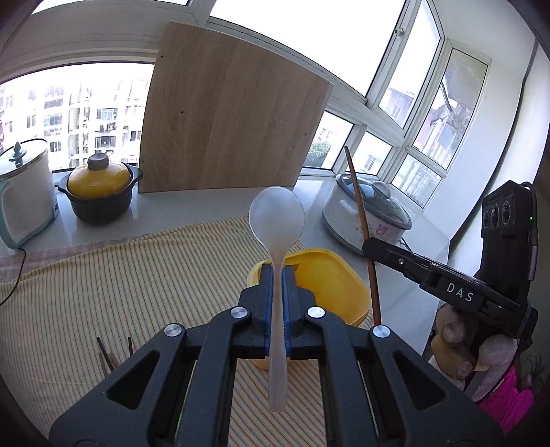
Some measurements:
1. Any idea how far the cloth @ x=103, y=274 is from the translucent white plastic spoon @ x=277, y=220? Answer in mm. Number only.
307
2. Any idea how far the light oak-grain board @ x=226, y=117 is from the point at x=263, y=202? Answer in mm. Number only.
411
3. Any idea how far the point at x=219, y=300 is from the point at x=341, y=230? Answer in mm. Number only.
373
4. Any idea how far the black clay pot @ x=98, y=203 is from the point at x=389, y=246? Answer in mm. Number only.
428
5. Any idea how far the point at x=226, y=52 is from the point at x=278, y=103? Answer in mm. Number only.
215
